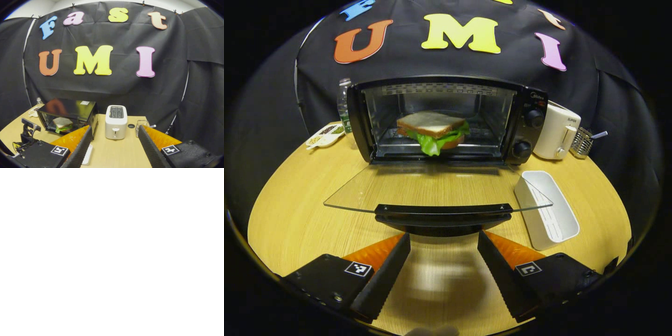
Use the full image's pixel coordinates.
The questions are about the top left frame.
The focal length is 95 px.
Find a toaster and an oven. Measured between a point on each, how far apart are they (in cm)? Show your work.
Toaster: pixel (115, 126), depth ≈ 45.4 cm
Oven: pixel (67, 117), depth ≈ 41.6 cm
Difference across the image ≈ 24.3 cm
Depth difference = 45.4 - 41.6 = 3.8 cm
Total distance = sqrt(difference across the image^2 + depth difference^2) = sqrt(24.3^2 + 3.8^2) = 24.6 cm
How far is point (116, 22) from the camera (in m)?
0.662
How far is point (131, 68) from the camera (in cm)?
76.4
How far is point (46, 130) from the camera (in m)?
0.463
